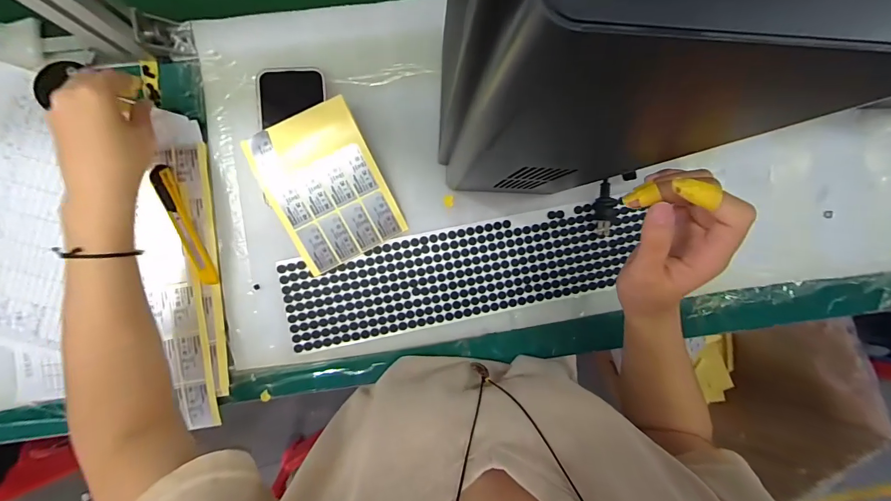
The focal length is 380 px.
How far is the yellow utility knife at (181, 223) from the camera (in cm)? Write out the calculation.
Edges: (156, 165), (214, 285)
Real size across the line of sight ≈ 15.0 cm
Apparent size = √((214 - 156)² + (285 - 165)²) = 133 px
Depth = focal length · real size / apparent size = 380 · 15.0 / 133 = 42.9 cm
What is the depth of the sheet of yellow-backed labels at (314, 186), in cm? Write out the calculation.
Edges: (289, 117), (358, 256)
Real size across the line of sight ≈ 16.8 cm
Apparent size = √((358 - 289)² + (256 - 117)²) = 155 px
Depth = focal length · real size / apparent size = 380 · 16.8 / 155 = 41.2 cm
